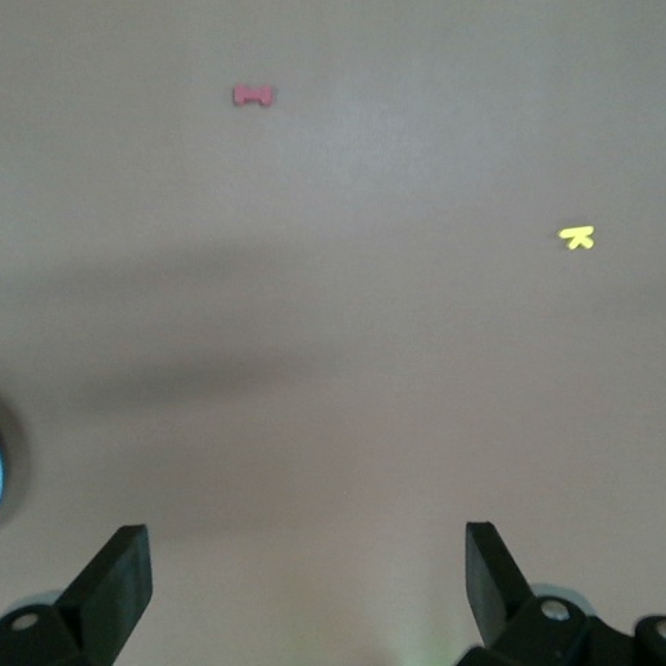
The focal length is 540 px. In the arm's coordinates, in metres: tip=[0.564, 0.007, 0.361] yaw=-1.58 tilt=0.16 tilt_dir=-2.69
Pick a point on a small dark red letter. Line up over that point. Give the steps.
Small dark red letter: at (254, 96)
Going straight down, the gripper lands at: (301, 297)
Gap right in the image ≈ -0.037 m
Gap up in the image ≈ 0.183 m
Image right, in the arm's axes = (cos(yaw), sin(yaw)) = (cos(-1.58), sin(-1.58)) = (-0.009, -1.000)
Image up, in the arm's axes = (-sin(yaw), cos(yaw)) = (1.000, -0.009)
Move = gap right * image right + gap up * image up = -0.037 * (-0.009, -1.000) + 0.183 * (1.000, -0.009) = (0.183, 0.035) m
Goal = tip + move = (0.564, 0.007) + (0.183, 0.035) = (0.747, 0.042) m
Length of the move = sqrt(0.183^2 + 0.035^2) = 0.186 m
Already lined up (within 0.02 m)? 0.186 >= 0.02, so no
